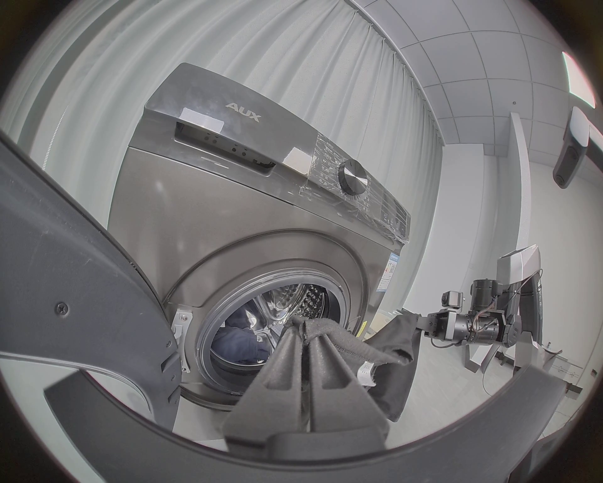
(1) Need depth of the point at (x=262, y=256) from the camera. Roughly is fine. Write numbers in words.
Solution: Twenty-three centimetres.
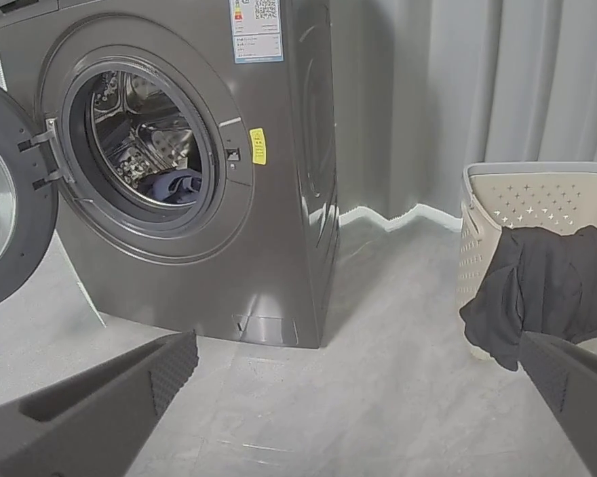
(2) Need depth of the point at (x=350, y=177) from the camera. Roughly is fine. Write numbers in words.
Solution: One hundred twelve centimetres.
